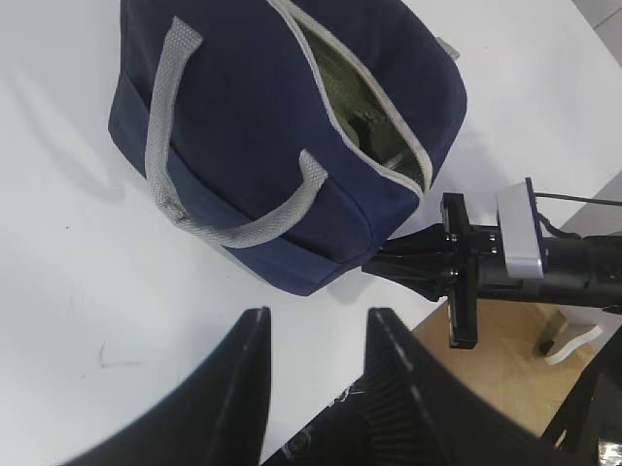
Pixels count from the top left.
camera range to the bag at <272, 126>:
279 millimeters
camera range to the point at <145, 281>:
418 millimeters
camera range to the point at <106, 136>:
441 millimeters
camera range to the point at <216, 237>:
346 millimeters
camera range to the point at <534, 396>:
1446 millimeters
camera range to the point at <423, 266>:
350 millimeters
